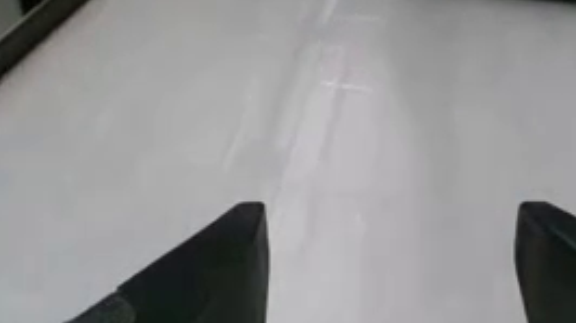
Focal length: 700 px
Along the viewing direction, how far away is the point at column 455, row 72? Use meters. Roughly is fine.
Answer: Maybe 0.65 m.
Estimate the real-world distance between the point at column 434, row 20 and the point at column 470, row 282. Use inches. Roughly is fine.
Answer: Around 14 in, point to point.
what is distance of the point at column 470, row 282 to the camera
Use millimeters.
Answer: Looks like 457 mm.
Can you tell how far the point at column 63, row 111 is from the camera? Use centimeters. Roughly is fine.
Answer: Estimated at 61 cm.
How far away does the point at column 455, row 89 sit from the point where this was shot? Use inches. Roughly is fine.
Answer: I'd say 25 in.
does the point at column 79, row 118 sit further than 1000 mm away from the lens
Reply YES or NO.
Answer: NO.
